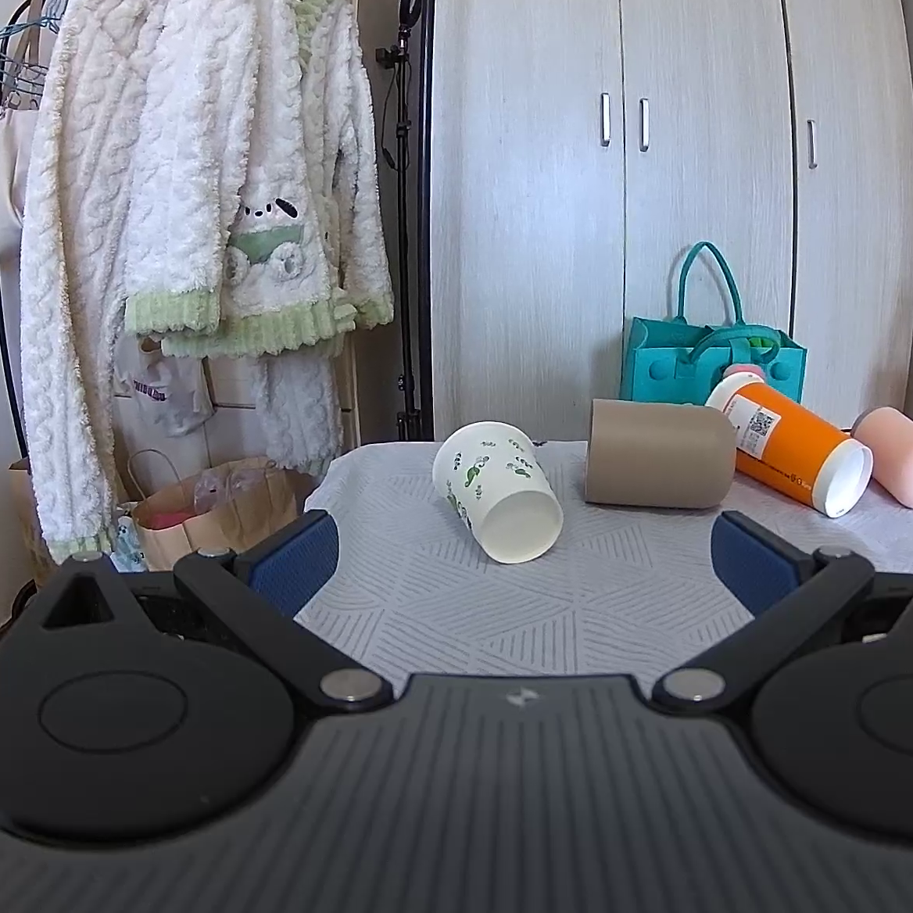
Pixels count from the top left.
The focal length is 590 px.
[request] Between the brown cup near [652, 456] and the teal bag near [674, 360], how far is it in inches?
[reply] 19.6
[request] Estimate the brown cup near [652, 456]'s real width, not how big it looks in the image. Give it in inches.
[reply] 2.8
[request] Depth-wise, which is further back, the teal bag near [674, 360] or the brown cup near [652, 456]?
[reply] teal bag
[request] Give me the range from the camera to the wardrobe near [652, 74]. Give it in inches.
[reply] 37.2
